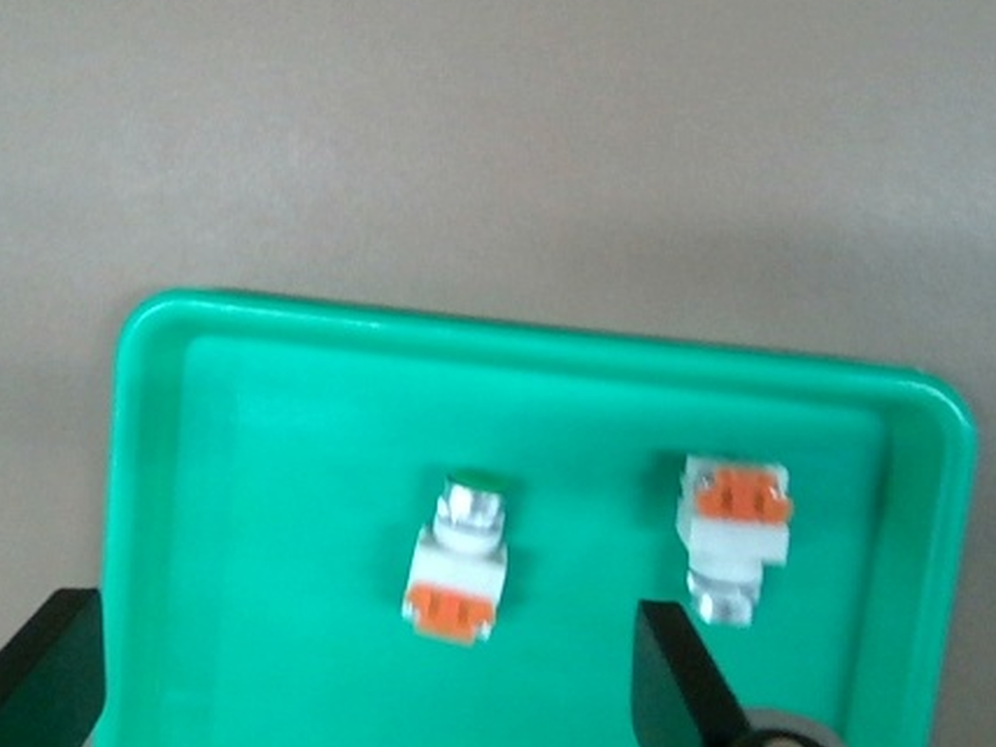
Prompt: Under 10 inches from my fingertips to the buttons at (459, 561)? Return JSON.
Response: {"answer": true}

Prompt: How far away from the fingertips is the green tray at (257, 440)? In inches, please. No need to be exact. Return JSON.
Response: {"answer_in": 9}

